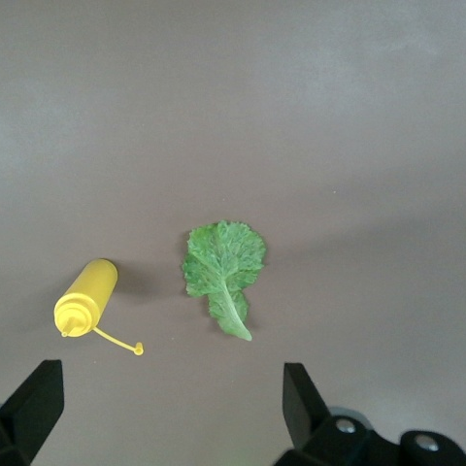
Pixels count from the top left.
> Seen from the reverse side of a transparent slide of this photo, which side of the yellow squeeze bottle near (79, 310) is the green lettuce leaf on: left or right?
Left
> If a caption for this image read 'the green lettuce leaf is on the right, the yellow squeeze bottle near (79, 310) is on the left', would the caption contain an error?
No
